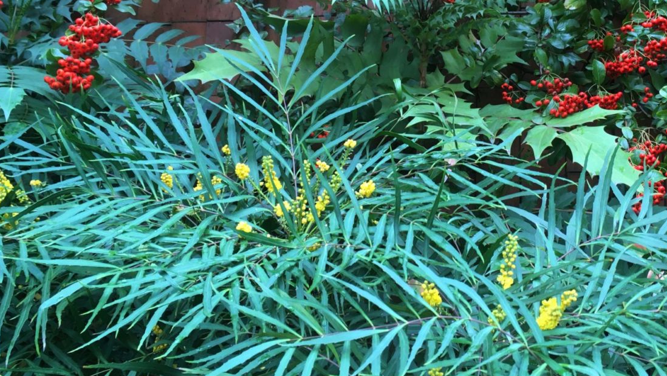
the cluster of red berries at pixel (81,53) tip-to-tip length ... 9.0 centimeters
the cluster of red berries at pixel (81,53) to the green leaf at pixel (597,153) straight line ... 57.2 centimeters
